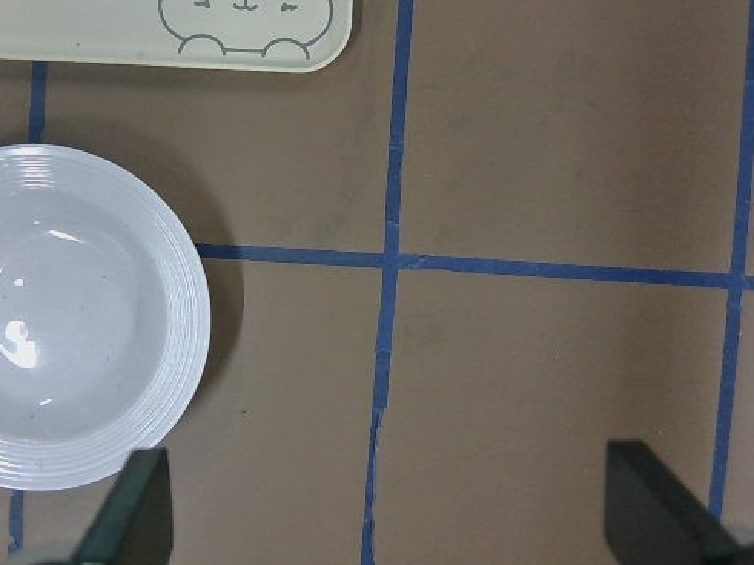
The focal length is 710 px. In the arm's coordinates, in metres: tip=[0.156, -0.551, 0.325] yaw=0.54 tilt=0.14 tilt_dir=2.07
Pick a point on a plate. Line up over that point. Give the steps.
Plate: at (39, 306)
Where the gripper would land: (347, 300)
Error right in the image ≈ -0.207 m
Error up in the image ≈ 0.001 m
Image right, in the arm's axes = (cos(yaw), sin(yaw)) = (cos(0.54), sin(0.54)) = (0.858, 0.514)
Image up, in the arm's axes = (-sin(yaw), cos(yaw)) = (-0.514, 0.858)
Move = error right · image right + error up · image up = -0.207 · (0.858, 0.514) + 0.001 · (-0.514, 0.858) = (-0.178, -0.106) m
Target = tip + move = (0.156, -0.551) + (-0.178, -0.106) = (-0.022, -0.657) m
Distance to move = √((-0.178)² + (-0.106)²) = 0.207 m
Lined up to begin with (within 0.02 m)? 0.207 ≥ 0.02, so no
